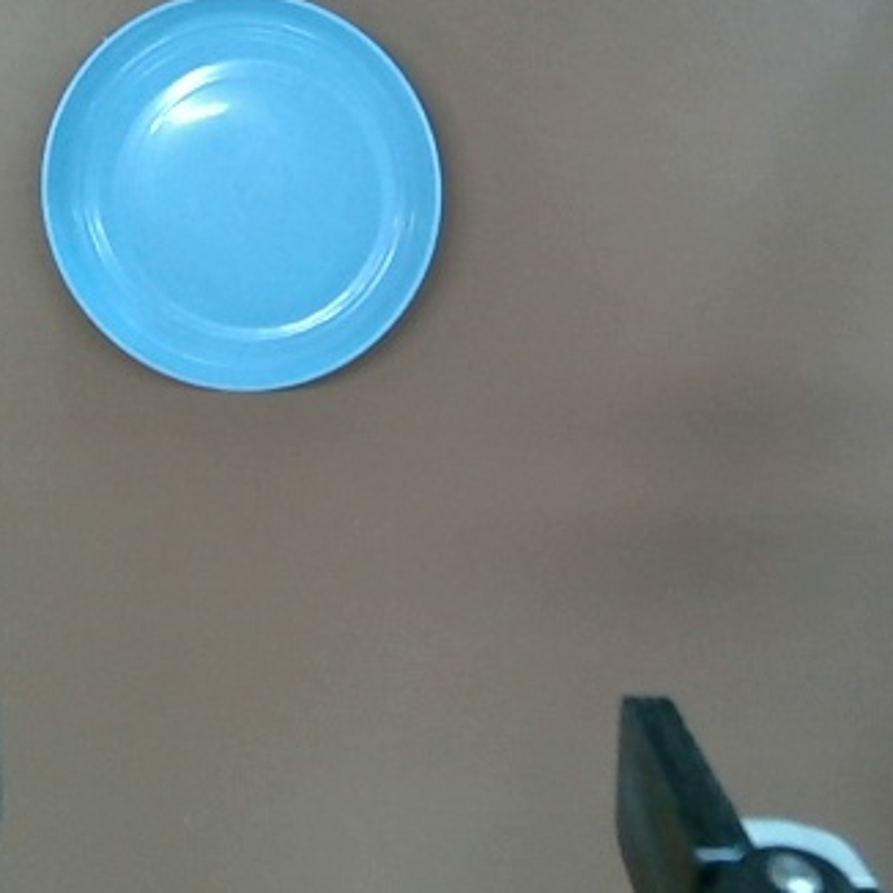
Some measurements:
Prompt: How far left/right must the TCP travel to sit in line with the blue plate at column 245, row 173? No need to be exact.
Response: Roughly 59 millimeters left for the blue plate.

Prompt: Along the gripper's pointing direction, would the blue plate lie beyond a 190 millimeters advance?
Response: Yes

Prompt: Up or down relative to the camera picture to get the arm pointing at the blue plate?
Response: Needs to go up.

